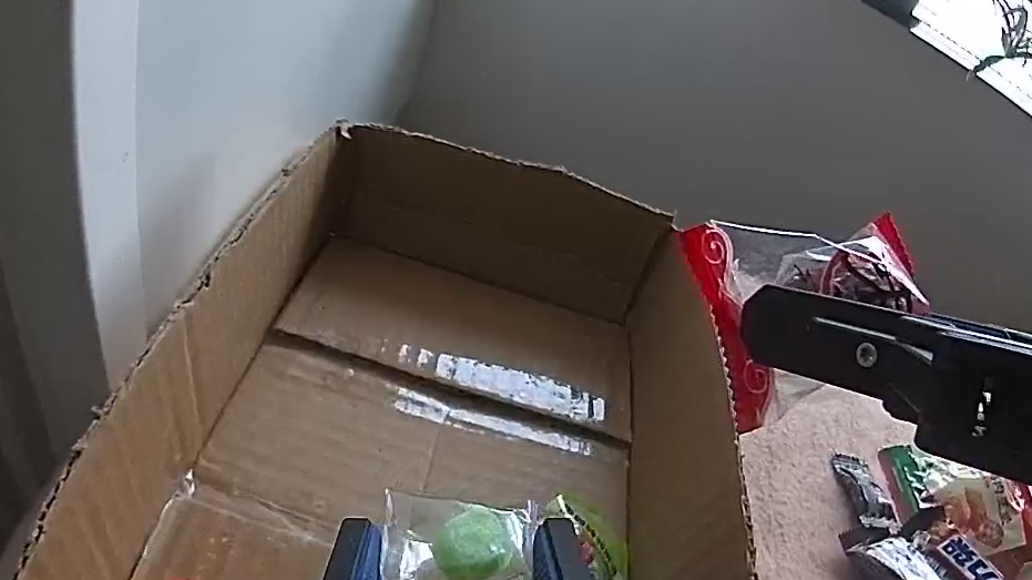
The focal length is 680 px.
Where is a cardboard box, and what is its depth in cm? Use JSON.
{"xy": [429, 318], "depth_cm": 29.6}
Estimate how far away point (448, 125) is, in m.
0.818
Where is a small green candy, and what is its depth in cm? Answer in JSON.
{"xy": [472, 548], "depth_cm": 12.2}
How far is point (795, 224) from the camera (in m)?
0.815
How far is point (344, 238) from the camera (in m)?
0.321
